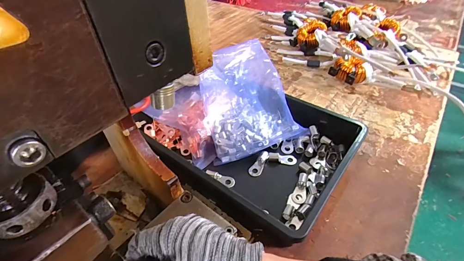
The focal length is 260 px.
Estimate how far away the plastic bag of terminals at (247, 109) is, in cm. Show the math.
Edges: (222, 48), (262, 149)
Actual size ~ 20.5 cm
Apparent size = sqrt((262 - 222)**2 + (149 - 48)**2) = 109 px
Distance = focal length * actual size / apparent size = 260 * 20.5 / 109 = 48.9 cm
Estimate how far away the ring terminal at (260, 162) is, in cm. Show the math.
Edges: (268, 152), (250, 175)
Actual size ~ 5.2 cm
Apparent size = sqrt((268 - 250)**2 + (175 - 152)**2) = 29 px
Distance = focal length * actual size / apparent size = 260 * 5.2 / 29 = 46.6 cm
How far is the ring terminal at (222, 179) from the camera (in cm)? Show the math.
Edges: (207, 169), (233, 186)
Actual size ~ 5.3 cm
Apparent size = sqrt((233 - 207)**2 + (186 - 169)**2) = 31 px
Distance = focal length * actual size / apparent size = 260 * 5.3 / 31 = 44.5 cm
